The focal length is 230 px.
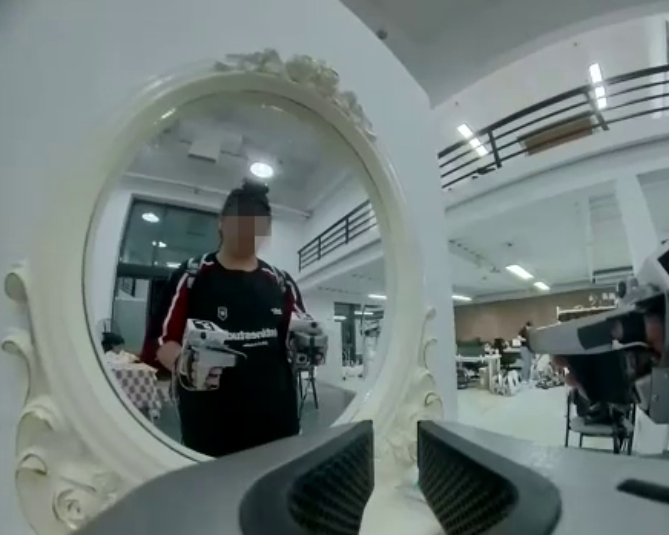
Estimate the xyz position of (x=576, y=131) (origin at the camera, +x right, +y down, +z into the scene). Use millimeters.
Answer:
(2423, -1671, 1524)

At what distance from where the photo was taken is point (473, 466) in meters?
0.048

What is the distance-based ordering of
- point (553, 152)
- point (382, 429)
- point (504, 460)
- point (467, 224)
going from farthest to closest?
point (467, 224)
point (553, 152)
point (382, 429)
point (504, 460)

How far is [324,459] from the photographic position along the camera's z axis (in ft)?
0.210

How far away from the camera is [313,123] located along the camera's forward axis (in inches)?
16.80

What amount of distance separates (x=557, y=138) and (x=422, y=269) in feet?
9.731

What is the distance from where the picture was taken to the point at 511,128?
2.307 metres

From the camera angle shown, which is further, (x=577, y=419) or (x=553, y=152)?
(x=553, y=152)

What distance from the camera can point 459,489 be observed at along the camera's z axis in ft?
0.170

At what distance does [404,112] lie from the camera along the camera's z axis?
0.612 meters

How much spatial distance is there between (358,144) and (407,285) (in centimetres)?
28.8

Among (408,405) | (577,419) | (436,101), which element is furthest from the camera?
(436,101)

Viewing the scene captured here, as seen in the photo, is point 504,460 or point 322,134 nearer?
point 504,460

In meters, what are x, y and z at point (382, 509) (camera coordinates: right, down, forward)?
(0.050, 0.365, 0.231)

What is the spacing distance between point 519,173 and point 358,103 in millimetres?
2370

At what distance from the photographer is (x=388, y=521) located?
0.202 meters

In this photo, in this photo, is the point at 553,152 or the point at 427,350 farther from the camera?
the point at 553,152

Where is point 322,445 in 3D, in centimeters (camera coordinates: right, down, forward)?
(-0.8, 6.7, 7.4)

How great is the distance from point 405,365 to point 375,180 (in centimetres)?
35.4

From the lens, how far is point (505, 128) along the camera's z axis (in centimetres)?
236.4

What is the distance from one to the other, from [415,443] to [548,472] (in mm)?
385

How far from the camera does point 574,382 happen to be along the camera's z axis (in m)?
0.128

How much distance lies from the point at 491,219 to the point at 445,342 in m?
2.535
